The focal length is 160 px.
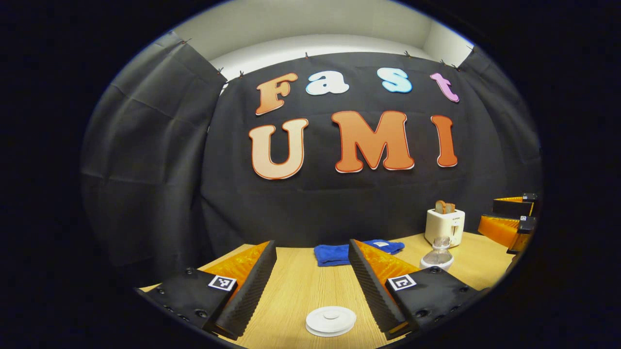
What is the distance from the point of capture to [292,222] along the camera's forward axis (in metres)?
0.705

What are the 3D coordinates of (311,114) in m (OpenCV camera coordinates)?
(0.005, -0.358, 0.727)

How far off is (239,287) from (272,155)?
0.737 m

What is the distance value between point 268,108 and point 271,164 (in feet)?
1.303

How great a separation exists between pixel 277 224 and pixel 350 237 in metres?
0.358

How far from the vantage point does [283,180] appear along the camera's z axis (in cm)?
72.3

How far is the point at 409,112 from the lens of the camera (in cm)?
58.7

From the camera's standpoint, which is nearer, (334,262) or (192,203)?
(334,262)

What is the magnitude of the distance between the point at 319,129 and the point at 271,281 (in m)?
0.737

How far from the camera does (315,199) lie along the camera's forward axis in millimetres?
688

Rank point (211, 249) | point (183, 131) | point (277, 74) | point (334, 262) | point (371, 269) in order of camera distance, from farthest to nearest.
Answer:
point (277, 74) > point (211, 249) > point (183, 131) > point (334, 262) > point (371, 269)

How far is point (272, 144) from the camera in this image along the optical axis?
2.498 ft

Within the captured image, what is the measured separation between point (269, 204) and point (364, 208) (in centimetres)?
44.9

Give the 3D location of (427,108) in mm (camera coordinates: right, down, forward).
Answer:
(584, -392, 541)

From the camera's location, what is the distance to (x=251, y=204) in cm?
74.8

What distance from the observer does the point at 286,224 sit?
0.709 metres

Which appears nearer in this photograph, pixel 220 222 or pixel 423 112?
pixel 423 112

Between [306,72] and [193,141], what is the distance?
2.748 feet

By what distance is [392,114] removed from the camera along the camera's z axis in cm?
61.3

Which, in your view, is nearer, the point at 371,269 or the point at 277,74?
the point at 371,269

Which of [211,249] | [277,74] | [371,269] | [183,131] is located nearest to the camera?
[371,269]

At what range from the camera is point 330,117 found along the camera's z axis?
0.697m

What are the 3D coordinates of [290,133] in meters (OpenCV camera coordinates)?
(-0.101, -0.245, 0.736)
